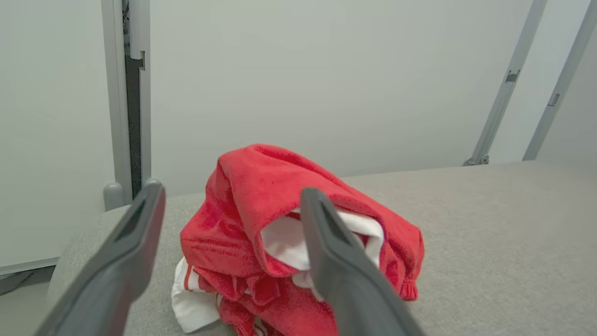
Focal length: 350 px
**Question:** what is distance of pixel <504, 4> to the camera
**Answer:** 39.3 inches

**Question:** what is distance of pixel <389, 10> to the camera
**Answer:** 32.3 inches

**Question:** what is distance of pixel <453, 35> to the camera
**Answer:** 37.6 inches

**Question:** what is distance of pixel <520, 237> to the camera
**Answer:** 17.8 inches

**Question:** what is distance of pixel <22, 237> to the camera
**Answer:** 23.4 inches

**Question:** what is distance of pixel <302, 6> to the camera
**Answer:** 27.7 inches

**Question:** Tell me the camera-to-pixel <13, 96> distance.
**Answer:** 19.5 inches

